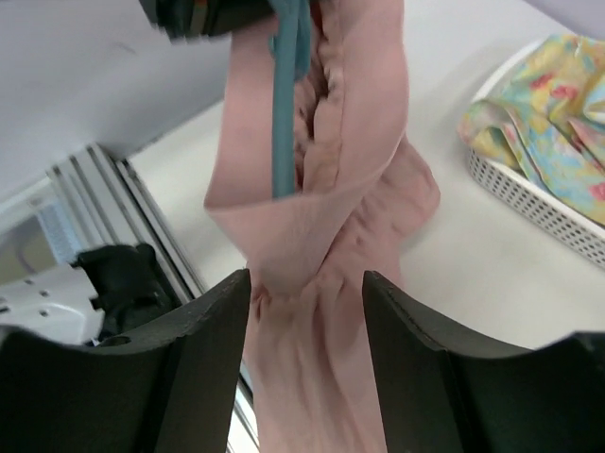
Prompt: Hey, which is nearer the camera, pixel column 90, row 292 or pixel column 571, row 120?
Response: Pixel column 90, row 292.

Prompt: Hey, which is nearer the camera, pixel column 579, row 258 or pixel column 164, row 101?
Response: Pixel column 579, row 258.

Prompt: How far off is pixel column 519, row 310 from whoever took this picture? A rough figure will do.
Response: Approximately 44 centimeters.

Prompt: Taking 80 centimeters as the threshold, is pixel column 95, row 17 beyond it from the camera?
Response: No.

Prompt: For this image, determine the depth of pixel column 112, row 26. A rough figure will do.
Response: Approximately 48 centimeters.

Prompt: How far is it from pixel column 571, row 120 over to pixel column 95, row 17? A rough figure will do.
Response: Approximately 61 centimeters.

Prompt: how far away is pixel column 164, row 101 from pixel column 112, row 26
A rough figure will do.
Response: Approximately 14 centimeters.

